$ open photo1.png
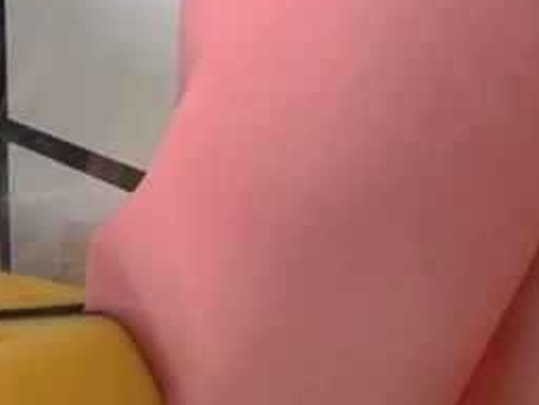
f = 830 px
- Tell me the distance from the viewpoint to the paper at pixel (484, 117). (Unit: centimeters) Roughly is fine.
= 8
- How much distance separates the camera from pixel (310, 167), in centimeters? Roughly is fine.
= 9
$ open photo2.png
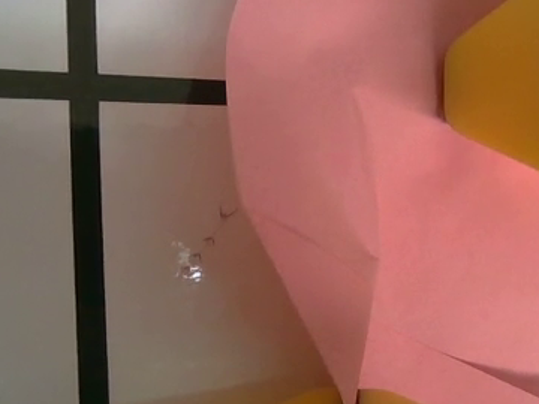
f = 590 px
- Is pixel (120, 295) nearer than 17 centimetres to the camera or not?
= Yes.
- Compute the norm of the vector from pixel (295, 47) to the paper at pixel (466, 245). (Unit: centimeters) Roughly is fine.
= 5
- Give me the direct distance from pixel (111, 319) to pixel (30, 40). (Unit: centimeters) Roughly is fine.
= 4
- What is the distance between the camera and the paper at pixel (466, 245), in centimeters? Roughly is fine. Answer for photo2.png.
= 10
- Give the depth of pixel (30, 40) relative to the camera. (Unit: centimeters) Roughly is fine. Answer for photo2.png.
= 9
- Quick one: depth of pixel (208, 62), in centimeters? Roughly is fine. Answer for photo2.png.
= 9
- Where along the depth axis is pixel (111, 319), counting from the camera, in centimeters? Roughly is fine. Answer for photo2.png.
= 9
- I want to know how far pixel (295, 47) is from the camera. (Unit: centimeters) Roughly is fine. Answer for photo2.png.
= 10
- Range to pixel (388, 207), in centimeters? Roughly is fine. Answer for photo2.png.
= 10
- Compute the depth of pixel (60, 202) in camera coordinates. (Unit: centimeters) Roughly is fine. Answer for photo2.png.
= 9
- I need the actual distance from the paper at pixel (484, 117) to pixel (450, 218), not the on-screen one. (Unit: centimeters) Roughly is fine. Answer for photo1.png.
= 1
